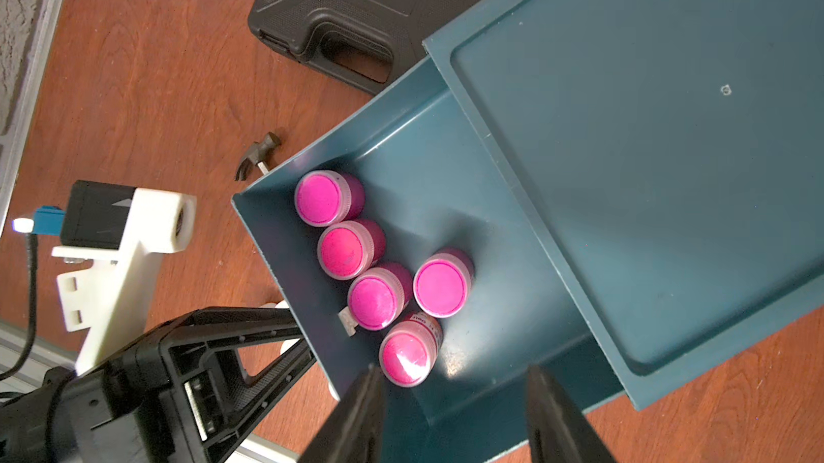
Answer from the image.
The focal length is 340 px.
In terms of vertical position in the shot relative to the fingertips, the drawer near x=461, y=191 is further up.
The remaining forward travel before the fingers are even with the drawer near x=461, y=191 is 162 mm.
